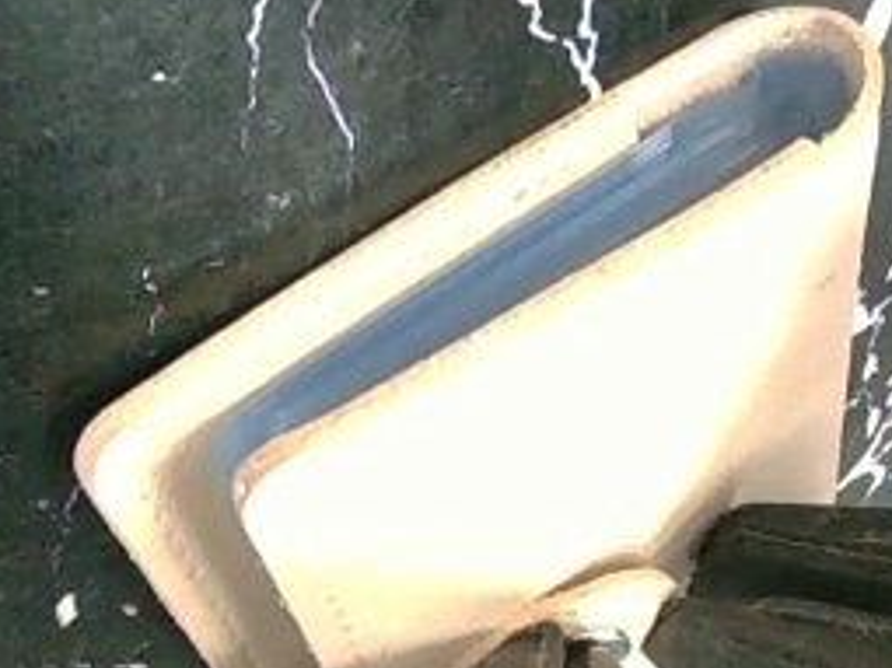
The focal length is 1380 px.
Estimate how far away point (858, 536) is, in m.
0.151
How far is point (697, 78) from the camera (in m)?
0.124
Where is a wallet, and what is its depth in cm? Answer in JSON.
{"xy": [480, 428], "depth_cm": 11.7}
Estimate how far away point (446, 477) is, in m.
0.118
